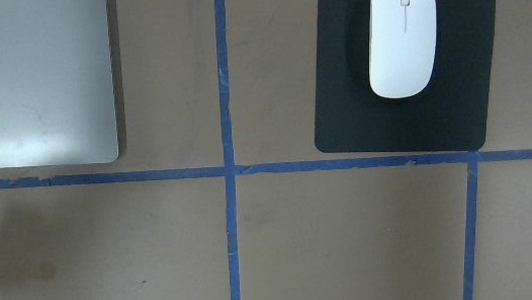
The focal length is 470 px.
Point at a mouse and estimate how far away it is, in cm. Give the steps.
Position in the image: (404, 0)
Edges: (369, 33), (436, 33)
Size in the image = 436 − 369 = 67 px
Physical size ≈ 5.9 cm
Depth = focal length × physical size / size in the image = 470 × 5.9 / 67 = 41.4 cm
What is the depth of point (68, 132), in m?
0.45
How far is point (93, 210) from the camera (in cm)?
47.2
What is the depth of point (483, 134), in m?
0.45
